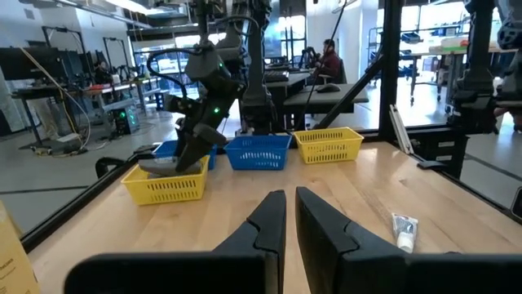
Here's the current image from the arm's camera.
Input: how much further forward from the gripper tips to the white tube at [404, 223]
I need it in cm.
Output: 22.3
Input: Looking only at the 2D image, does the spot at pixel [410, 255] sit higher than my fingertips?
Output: no
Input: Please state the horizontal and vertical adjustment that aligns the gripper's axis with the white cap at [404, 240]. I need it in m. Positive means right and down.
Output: (0.171, 0.168)
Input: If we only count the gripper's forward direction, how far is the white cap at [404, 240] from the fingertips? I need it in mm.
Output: 181
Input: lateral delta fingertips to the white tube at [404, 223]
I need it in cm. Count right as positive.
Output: 19.3
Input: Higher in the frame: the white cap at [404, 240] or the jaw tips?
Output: the jaw tips
